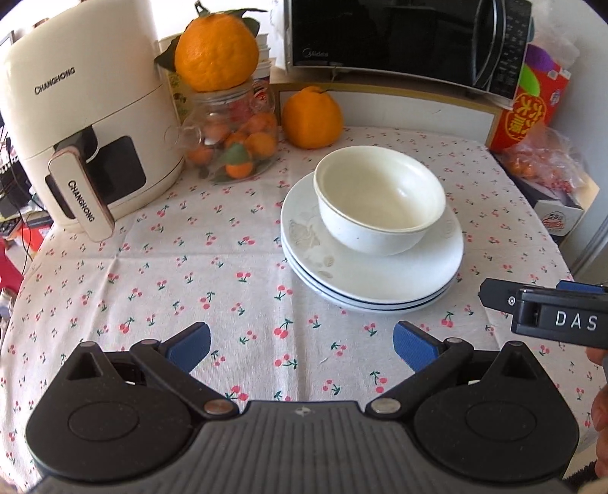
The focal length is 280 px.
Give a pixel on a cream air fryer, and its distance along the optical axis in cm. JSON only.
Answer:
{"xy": [80, 125], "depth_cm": 20.9}

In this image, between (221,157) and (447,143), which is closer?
(221,157)

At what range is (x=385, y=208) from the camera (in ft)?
0.867

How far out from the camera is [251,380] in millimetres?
200

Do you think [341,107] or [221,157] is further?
[341,107]

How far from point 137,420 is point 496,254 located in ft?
1.199

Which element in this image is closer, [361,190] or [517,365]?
[517,365]

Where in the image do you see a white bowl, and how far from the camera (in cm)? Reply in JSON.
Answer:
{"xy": [380, 201], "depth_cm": 26.7}

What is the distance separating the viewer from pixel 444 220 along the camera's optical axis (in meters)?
0.256

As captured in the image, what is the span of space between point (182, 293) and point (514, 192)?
508mm

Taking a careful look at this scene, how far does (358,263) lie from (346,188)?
72 mm

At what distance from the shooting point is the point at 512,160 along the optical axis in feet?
1.851

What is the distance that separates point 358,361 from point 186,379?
0.168m

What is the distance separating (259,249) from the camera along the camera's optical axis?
287 mm

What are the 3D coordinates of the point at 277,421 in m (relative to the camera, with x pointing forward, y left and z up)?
(0.055, 0.005, -0.036)

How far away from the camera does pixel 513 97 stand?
0.376 meters

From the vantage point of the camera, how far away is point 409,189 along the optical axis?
25.7 centimetres

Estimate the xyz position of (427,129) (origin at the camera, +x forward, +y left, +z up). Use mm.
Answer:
(502, -260, 269)

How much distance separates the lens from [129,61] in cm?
20.8
